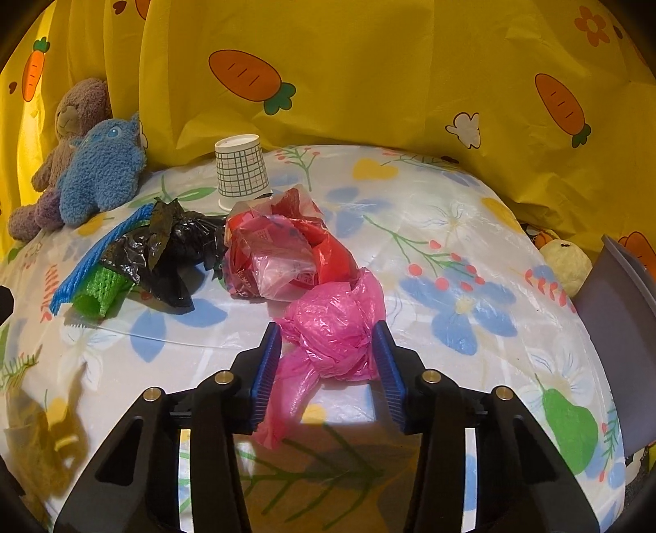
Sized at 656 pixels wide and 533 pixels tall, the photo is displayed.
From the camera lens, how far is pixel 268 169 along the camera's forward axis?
341 mm

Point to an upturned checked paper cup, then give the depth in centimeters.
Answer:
[241,171], 24.7 centimeters

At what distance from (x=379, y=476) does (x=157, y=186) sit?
450mm

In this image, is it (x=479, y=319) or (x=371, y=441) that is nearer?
(x=371, y=441)

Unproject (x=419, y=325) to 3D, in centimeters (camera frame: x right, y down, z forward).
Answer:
(6.5, 4.0, 16.5)

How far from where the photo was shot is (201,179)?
0.332 meters

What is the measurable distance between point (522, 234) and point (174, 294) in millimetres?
372

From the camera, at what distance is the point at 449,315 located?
0.170m

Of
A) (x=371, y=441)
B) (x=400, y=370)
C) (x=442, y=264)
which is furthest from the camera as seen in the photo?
(x=442, y=264)

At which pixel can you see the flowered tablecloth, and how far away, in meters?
[451, 230], 0.239 meters

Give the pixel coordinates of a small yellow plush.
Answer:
(568, 263)

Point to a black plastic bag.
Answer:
(172, 242)

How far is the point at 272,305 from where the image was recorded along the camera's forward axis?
17.7 cm

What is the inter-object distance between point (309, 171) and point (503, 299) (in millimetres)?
280

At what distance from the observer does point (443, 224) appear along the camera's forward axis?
245mm

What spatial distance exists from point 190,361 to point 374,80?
374 mm

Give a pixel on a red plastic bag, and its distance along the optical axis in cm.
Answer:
[283,250], 14.5 cm

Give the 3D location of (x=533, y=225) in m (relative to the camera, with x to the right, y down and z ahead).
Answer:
(0.436, -0.090, 0.395)

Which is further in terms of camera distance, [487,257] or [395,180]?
[395,180]

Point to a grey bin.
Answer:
(615, 308)

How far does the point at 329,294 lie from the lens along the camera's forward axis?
11.9 centimetres

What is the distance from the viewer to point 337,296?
0.386 ft

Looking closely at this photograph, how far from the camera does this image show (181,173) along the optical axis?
1.139ft
